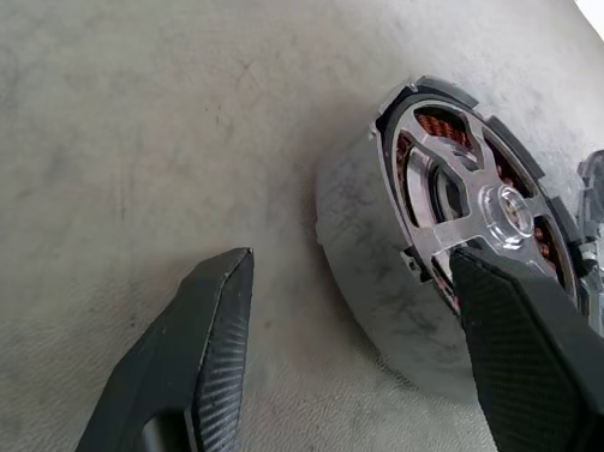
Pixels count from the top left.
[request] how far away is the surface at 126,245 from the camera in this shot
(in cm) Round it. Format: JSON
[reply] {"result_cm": 7}
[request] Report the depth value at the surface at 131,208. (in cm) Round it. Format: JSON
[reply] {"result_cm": 8}
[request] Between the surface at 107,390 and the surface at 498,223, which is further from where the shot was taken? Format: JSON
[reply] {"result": "surface at 498,223"}
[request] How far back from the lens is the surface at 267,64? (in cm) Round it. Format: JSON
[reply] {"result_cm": 13}
